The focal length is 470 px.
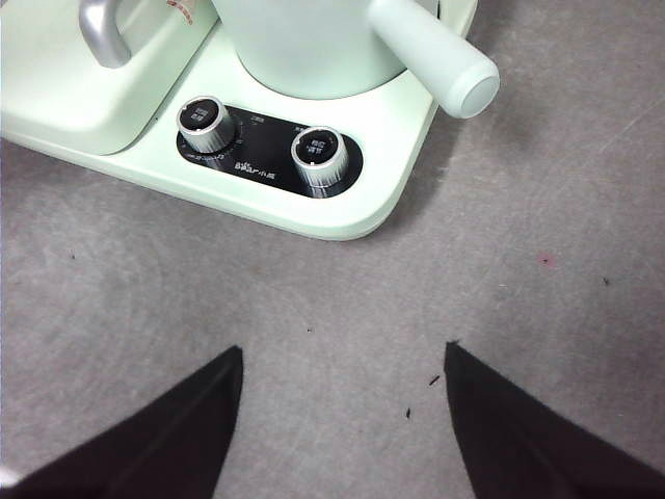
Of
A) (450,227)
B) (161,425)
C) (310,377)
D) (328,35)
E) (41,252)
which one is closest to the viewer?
(161,425)

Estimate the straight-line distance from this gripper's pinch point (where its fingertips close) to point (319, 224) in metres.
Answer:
0.168

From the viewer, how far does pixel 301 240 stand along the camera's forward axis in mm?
344

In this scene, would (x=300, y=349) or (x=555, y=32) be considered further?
(x=555, y=32)

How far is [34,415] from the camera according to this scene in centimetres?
31.9

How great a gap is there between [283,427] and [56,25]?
1.089 ft

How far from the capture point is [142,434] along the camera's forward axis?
8.1cm

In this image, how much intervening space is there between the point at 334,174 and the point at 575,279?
167mm

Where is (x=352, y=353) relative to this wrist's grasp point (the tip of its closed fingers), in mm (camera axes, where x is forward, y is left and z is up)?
(179, -7, -39)

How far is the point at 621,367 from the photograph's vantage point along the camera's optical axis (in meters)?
0.274

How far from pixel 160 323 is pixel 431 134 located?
246 millimetres

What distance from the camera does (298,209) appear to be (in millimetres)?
290

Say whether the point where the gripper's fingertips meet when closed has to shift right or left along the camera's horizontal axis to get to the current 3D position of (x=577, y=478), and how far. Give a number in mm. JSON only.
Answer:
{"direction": "right", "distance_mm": 33}

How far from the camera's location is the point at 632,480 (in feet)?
0.216

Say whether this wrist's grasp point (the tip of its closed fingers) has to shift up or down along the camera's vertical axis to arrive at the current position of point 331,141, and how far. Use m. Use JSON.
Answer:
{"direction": "up", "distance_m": 0.094}

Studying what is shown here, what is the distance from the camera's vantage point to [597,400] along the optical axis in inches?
10.57

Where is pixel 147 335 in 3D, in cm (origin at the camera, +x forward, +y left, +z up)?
(33.1, 13.6, -6.1)

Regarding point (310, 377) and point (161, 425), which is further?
point (310, 377)

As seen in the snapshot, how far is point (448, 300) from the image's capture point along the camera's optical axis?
0.307m

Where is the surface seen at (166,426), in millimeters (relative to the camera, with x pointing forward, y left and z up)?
(83, 31, -31)

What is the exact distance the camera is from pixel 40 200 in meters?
0.400

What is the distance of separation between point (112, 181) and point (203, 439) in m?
0.354

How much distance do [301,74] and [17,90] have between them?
202 millimetres

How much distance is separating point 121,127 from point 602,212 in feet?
1.079

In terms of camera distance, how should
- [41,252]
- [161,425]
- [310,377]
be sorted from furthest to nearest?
[41,252]
[310,377]
[161,425]

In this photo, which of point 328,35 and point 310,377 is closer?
point 328,35

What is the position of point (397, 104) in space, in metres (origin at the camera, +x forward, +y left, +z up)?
(0.313, -0.038, 0.096)
